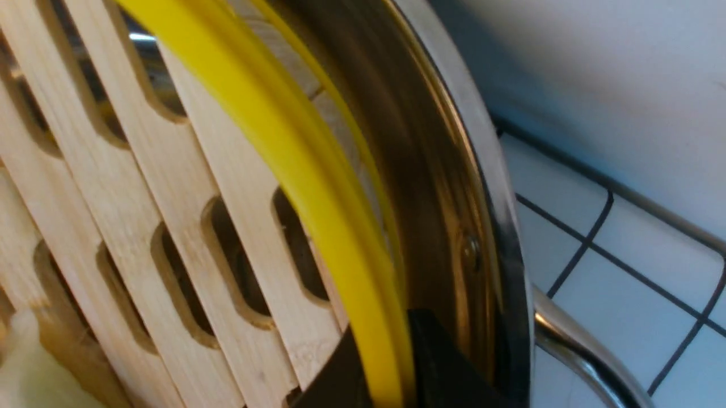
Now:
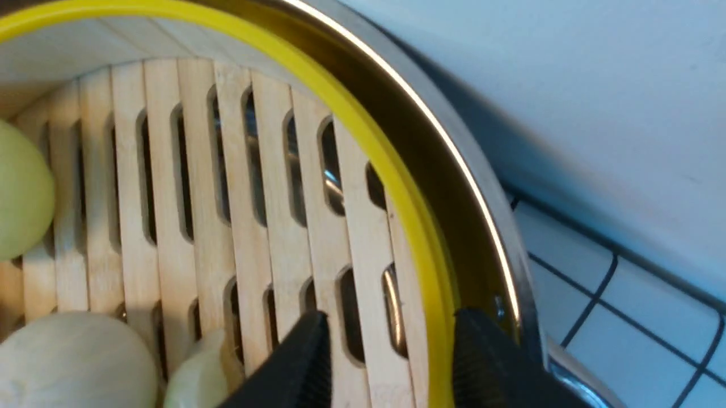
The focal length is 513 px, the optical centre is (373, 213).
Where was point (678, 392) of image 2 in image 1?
[676, 345]
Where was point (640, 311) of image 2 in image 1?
[637, 256]
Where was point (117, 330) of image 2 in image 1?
hidden
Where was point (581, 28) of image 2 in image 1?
out of view
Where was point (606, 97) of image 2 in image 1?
out of view
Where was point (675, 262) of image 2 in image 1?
[678, 200]
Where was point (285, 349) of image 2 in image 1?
on the gripper
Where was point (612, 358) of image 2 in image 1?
[604, 309]
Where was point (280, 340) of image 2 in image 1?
on the gripper
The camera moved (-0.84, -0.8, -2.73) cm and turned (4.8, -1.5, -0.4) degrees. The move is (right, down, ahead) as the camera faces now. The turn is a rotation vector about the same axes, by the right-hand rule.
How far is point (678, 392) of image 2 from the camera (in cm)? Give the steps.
Match in image 1: (676, 345)
Lens distortion: small
Corrected for the turn = (676, 345) rotated by (-4.8, 1.5, 0.4) degrees = (702, 397)
Shift in x = 702 - 678 = 24 px
Pixels from centre = 702 - 373 = 329 px
Depth = (focal length · move right - pixels from centre · move ahead) / shift = (513 · (-0.84) - 329 · (-2.73)) / 24 = (-430.92 - (-898.17)) / 24 = 467.25 / 24 = 19.5 cm
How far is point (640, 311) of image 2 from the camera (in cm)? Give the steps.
Match in image 1: (637, 256)
Lens distortion: small
Corrected for the turn = (637, 256) rotated by (-4.8, 1.5, 0.4) degrees = (657, 303)
Shift in x = 657 - 640 = 17 px
Pixels from centre = 657 - 373 = 284 px
Depth = (focal length · move right - pixels from centre · move ahead) / shift = (513 · (-0.84) - 284 · (-2.73)) / 17 = (-430.92 - (-775.32)) / 17 = 344.4 / 17 = 20.3 cm
